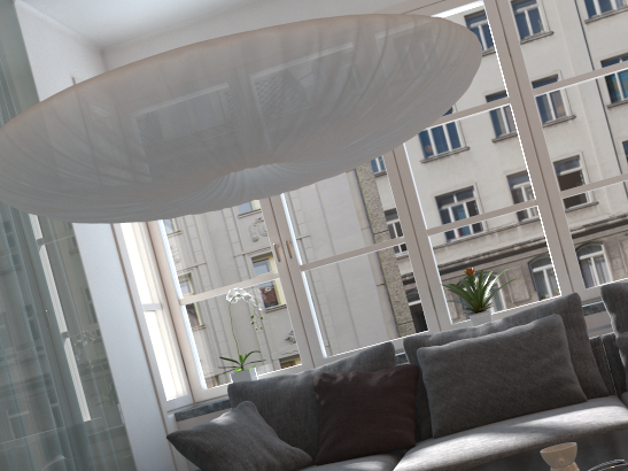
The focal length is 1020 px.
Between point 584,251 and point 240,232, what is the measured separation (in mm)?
21294

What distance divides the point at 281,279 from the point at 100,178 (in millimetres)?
2794

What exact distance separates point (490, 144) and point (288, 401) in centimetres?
5655

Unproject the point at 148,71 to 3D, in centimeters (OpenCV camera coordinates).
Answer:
(-36, -36, 229)

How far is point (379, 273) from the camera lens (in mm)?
61453

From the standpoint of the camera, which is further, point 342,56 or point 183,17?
point 183,17

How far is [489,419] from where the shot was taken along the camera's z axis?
4217 mm

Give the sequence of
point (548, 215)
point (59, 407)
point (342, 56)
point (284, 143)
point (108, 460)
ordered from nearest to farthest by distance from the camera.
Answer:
point (342, 56) → point (284, 143) → point (59, 407) → point (108, 460) → point (548, 215)

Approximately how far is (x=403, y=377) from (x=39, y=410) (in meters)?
1.56

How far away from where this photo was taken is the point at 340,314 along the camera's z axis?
62.3m

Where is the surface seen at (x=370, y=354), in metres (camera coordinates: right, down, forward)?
(0.26, 0.55, 4.64)

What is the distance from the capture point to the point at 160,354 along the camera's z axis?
1423 inches

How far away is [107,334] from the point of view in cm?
459

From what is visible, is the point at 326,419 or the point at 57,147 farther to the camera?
the point at 326,419

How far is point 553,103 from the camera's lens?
58230 mm

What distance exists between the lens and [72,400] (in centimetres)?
407

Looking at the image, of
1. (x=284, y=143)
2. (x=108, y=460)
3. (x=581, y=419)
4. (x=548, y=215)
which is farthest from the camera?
(x=548, y=215)

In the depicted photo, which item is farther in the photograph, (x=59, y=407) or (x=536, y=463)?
(x=59, y=407)

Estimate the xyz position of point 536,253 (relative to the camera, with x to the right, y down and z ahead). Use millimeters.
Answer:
(12878, 1034, 58592)

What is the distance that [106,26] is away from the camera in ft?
17.4

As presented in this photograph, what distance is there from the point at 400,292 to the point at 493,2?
56.1 m

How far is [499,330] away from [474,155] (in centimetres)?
5665

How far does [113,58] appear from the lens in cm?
561
